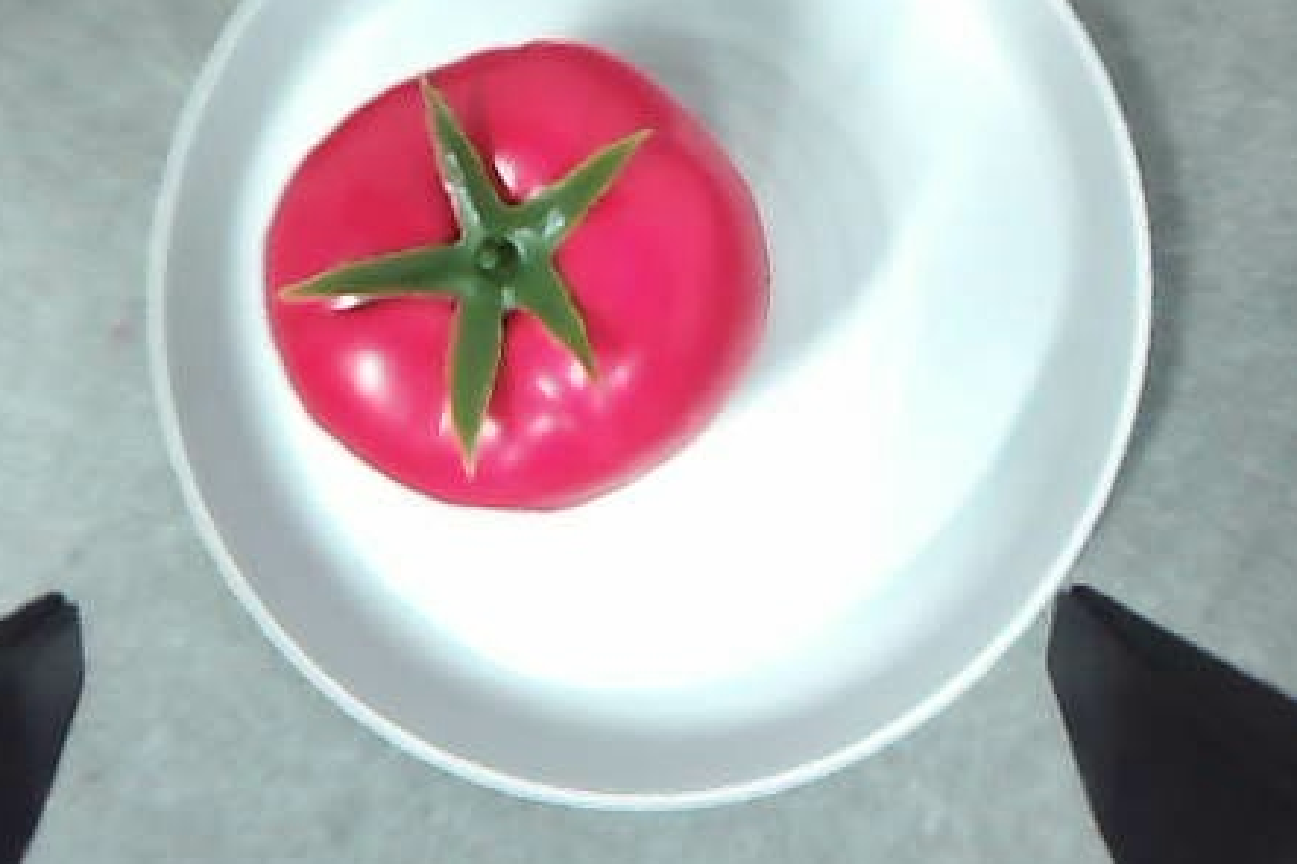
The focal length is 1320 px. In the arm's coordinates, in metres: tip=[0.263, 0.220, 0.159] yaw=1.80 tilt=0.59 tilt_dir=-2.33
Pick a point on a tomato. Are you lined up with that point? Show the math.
Tomato: at (519, 259)
Spot straight below the gripper: (798, 552)
Offset right in the picture: about -0.029 m
Offset up in the picture: about 0.045 m
Picture right, in the arm's axes = (cos(yaw), sin(yaw)) = (cos(1.80), sin(1.80)) = (-0.227, 0.974)
Picture up, in the arm's axes = (-sin(yaw), cos(yaw)) = (-0.974, -0.227)
Move = offset right * picture right + offset up * picture up = -0.029 * (-0.227, 0.974) + 0.045 * (-0.974, -0.227) = (-0.037, -0.038) m
Goal = tip + move = (0.263, 0.220) + (-0.037, -0.038) = (0.226, 0.182) m
Length of the move = sqrt((-0.037)^2 + (-0.038)^2) = 0.053 m
Lined up (within 0.02 m)? 0.053 >= 0.02, so no
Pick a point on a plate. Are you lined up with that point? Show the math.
Plate: at (712, 634)
Spot straight below the gripper: (798, 552)
Offset right in the picture: about -0.016 m
Offset up in the picture: about -0.015 m
Picture right, in the arm's axes = (cos(yaw), sin(yaw)) = (cos(1.80), sin(1.80)) = (-0.227, 0.974)
Picture up, in the arm's axes = (-sin(yaw), cos(yaw)) = (-0.974, -0.227)
Move = offset right * picture right + offset up * picture up = -0.016 * (-0.227, 0.974) + (-0.015) * (-0.974, -0.227) = (0.018, -0.012) m
Goal = tip + move = (0.263, 0.220) + (0.018, -0.012) = (0.281, 0.208) m
Length of the move = sqrt(0.018^2 + (-0.012)^2) = 0.022 m
Lined up (within 0.02 m)? 0.022 >= 0.02, so no
